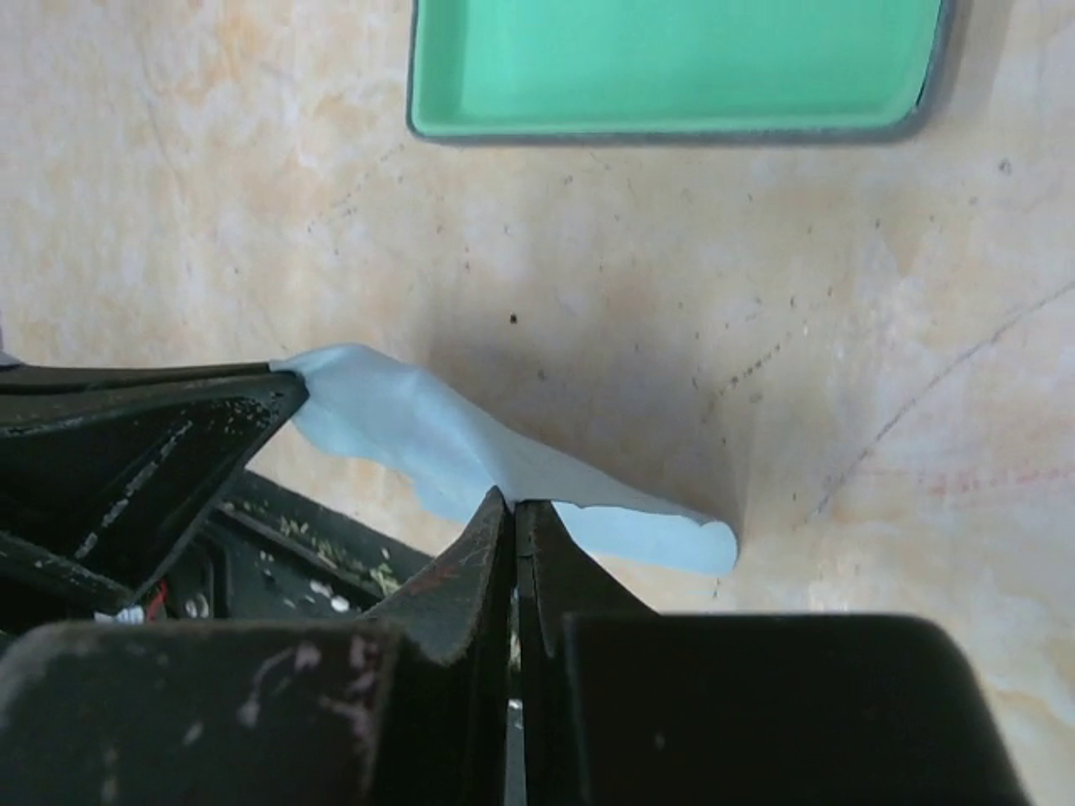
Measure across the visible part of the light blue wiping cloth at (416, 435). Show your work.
Actual size: about 14.7 cm
Edges: (274, 363), (677, 568)
Size in pixels = sqrt((677 - 274)^2 + (568 - 363)^2) = 452 px
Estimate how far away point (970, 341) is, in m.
0.15
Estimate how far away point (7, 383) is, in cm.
17.6
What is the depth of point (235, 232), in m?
0.33
